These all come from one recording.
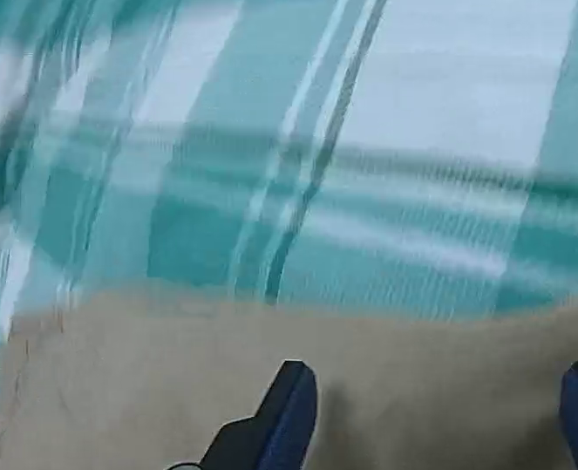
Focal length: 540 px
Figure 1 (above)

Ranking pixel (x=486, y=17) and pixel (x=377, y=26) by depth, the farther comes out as pixel (x=377, y=26).
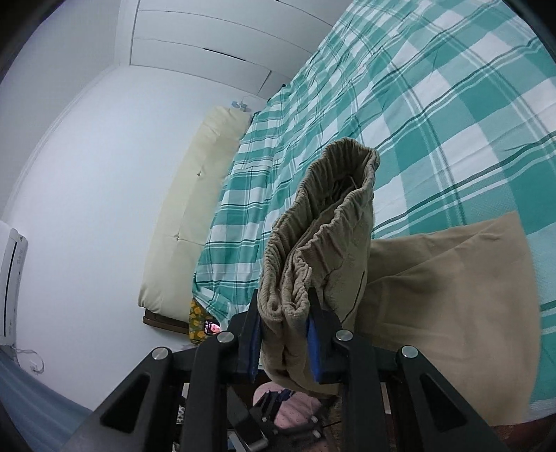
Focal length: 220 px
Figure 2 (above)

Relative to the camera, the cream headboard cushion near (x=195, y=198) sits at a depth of 126.0 cm.
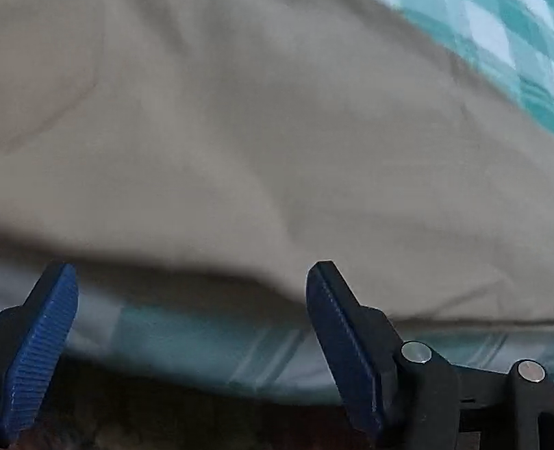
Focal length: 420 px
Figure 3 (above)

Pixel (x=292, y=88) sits 25.4 cm from the camera.
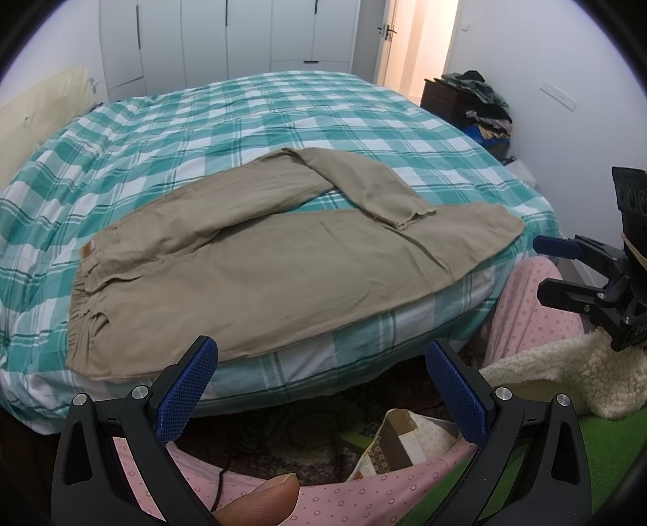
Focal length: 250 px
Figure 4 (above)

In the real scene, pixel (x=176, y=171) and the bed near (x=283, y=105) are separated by 56.3 cm, point to point.
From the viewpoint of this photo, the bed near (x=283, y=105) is 85.6 cm away.
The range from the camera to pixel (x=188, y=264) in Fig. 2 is 110.1 cm.
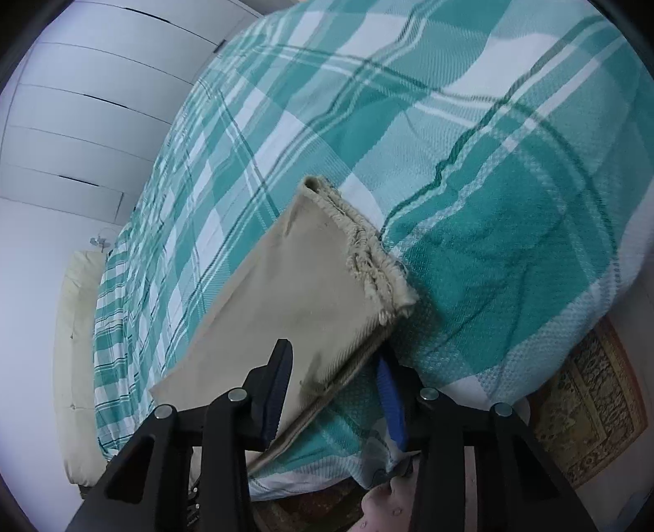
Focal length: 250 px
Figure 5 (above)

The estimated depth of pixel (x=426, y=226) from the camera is 12.3 cm.
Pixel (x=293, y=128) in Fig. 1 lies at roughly 19.5 cm from the camera.
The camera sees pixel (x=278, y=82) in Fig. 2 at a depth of 204.7 cm.
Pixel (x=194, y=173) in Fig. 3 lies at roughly 19.5 cm from the camera.
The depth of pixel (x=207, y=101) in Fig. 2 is 193.9 cm.
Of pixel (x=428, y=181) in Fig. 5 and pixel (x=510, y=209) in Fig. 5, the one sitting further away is pixel (x=428, y=181) in Fig. 5.
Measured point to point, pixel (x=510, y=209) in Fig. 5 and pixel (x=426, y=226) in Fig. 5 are 4.5 cm apart.
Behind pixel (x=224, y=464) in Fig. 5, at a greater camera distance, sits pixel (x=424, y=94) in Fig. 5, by 8.9 cm.
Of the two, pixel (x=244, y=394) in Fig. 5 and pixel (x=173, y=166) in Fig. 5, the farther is pixel (x=173, y=166) in Fig. 5.
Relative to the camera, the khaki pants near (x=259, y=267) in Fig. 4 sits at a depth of 37.4 cm.
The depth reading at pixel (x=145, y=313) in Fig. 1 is 20.8 cm.
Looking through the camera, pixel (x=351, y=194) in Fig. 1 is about 16.6 cm away.
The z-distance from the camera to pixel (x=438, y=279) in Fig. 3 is 23.5 cm.
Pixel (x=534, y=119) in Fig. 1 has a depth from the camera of 12.6 cm.
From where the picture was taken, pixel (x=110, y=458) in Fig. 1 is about 17.8 cm away.
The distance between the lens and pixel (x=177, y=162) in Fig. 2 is 154.5 cm.
